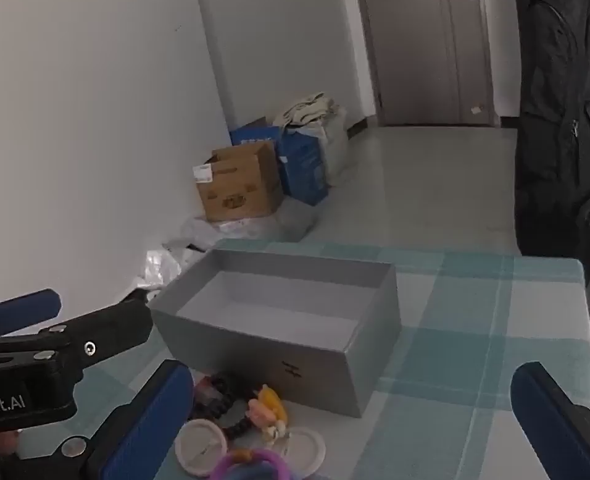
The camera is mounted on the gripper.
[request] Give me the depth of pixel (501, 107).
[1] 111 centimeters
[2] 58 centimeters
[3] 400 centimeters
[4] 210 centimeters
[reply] [4]
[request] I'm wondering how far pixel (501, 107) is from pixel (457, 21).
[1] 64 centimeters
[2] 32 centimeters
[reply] [1]
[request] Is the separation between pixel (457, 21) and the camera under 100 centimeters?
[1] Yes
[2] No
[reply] [2]
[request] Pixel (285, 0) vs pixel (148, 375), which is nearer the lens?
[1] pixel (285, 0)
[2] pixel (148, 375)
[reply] [2]
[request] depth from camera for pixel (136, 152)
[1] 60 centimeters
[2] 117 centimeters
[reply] [2]
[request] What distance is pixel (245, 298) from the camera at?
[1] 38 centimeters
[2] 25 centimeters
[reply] [1]
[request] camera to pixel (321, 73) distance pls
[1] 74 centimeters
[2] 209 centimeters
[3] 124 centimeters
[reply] [2]
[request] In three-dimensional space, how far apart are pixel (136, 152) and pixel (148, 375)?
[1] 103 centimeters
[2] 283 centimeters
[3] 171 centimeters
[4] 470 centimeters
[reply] [1]
